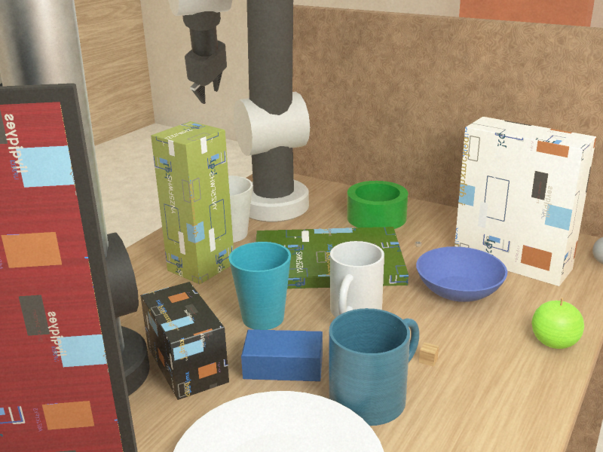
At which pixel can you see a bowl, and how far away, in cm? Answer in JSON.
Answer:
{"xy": [461, 273], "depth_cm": 100.3}

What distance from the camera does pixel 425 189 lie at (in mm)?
1239

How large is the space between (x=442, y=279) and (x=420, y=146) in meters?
0.307

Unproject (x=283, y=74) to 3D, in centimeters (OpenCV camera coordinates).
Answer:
(-2.8, -23.9, 109.1)

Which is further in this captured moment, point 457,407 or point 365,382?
point 457,407

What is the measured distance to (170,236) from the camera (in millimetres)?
1002

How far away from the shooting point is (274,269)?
2.784 ft

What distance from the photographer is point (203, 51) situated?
1365 mm

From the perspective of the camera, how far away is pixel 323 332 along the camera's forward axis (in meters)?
0.890

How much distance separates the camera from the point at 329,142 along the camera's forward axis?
1306mm

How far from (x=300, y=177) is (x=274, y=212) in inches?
8.20

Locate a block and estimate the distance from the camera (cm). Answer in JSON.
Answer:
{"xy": [283, 355], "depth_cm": 79.0}

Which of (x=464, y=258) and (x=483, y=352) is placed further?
(x=464, y=258)

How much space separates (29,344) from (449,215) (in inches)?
33.39

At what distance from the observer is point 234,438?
0.712 m

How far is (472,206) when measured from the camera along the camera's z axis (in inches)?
39.91

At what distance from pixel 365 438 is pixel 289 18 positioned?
0.647 metres

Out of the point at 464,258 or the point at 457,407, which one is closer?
the point at 457,407

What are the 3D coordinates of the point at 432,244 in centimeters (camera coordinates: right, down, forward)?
(20.9, 2.9, 109.9)
